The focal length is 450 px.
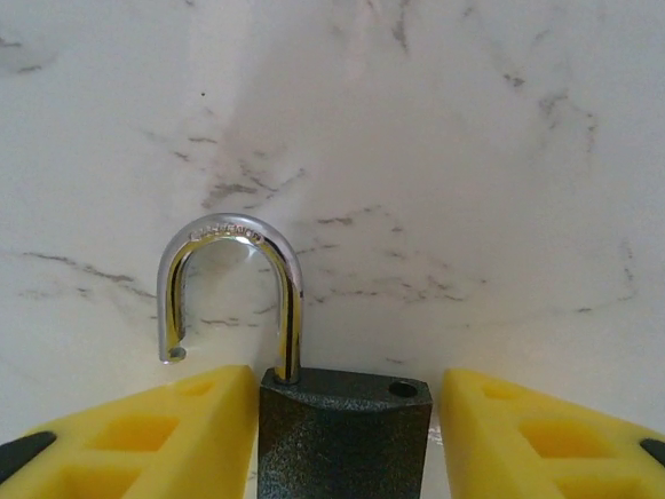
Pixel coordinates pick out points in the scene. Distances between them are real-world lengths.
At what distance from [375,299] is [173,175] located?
0.04 m

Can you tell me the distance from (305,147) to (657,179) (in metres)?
0.07

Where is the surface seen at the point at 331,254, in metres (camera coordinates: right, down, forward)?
(0.000, 0.001, 0.086)

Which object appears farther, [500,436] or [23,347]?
[23,347]

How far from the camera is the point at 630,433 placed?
66 millimetres

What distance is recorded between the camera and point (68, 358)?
9.1 cm

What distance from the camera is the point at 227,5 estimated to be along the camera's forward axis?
0.08 metres

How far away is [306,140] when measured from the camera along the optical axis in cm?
8.1

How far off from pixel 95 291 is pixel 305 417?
4.7cm

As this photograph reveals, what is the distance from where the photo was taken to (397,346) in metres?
0.09

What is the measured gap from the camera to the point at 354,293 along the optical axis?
88mm

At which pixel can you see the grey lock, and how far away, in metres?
(343, 454), 0.082 metres

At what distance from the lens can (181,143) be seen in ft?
0.27

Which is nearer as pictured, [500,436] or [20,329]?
[500,436]

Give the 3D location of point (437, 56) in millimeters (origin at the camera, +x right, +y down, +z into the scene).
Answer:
(18, -34, 78)

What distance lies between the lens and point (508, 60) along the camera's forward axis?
0.08 m

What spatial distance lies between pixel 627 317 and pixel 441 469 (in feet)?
0.17
